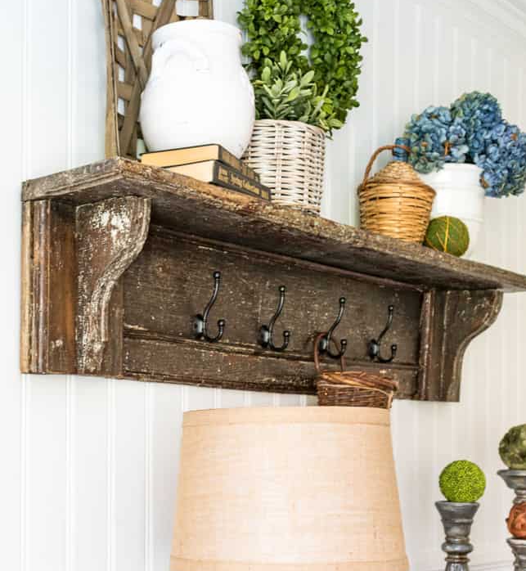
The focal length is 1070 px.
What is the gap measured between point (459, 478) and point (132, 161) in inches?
42.1

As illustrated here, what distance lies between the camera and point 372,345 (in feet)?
7.50

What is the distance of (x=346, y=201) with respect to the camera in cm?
230

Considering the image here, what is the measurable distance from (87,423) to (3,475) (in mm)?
183

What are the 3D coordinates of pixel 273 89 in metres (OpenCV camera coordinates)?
(0.02, -0.35, 1.92)

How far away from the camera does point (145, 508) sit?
1781 millimetres

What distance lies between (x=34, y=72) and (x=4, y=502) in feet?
2.16

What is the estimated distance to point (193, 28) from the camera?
1746 mm

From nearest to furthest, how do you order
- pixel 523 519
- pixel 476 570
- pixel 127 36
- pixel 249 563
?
1. pixel 249 563
2. pixel 127 36
3. pixel 523 519
4. pixel 476 570

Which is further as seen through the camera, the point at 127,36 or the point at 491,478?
the point at 491,478

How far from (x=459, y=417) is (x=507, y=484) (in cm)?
35

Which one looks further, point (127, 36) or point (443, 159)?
point (443, 159)

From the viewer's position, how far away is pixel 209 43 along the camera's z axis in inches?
68.7

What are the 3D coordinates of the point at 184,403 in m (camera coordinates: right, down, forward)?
(-0.14, 0.21, 1.88)

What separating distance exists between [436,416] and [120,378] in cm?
104

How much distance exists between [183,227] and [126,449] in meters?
0.38

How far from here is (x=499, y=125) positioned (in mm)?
2430

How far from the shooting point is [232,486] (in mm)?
1478

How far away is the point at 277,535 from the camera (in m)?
1.44

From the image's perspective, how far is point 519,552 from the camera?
2237mm

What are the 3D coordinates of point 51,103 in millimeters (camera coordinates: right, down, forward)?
(-332, -286, 1692)

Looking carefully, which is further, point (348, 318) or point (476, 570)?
point (476, 570)

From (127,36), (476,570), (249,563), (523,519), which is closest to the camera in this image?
(249,563)
